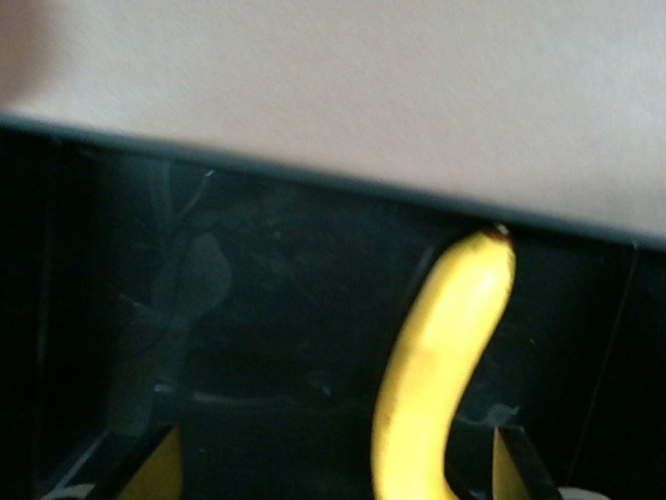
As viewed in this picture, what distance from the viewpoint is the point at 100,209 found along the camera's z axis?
0.276 meters

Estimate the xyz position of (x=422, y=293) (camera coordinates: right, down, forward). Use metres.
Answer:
(0.044, 0.021, 0.258)

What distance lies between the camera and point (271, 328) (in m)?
0.285

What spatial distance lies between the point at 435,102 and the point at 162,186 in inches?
5.59

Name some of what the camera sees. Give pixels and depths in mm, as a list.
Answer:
- banana (442, 400): 246 mm

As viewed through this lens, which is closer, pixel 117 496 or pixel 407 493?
pixel 117 496

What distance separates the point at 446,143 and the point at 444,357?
0.345ft

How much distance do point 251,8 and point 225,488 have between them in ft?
0.838

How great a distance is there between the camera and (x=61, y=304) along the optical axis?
288 mm

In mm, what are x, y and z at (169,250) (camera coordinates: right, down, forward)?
(-83, 0, 279)

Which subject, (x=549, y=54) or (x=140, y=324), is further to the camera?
(x=140, y=324)

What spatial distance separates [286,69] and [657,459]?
252 mm

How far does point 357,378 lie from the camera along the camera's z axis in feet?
0.944

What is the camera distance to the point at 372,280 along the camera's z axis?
0.277 metres

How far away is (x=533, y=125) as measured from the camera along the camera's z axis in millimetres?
259

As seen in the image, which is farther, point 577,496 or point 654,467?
point 577,496

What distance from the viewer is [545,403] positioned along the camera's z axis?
0.286m

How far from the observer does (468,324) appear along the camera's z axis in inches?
9.43
